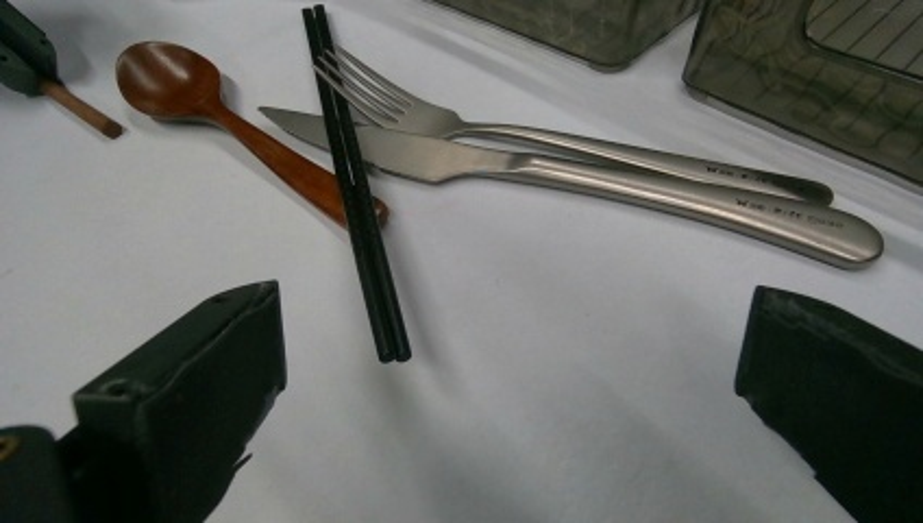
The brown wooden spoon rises 2 cm from the table.
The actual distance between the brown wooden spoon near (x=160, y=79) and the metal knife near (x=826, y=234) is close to 27 cm.
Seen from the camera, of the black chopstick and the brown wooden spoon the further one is the brown wooden spoon.
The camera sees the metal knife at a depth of 14 cm.
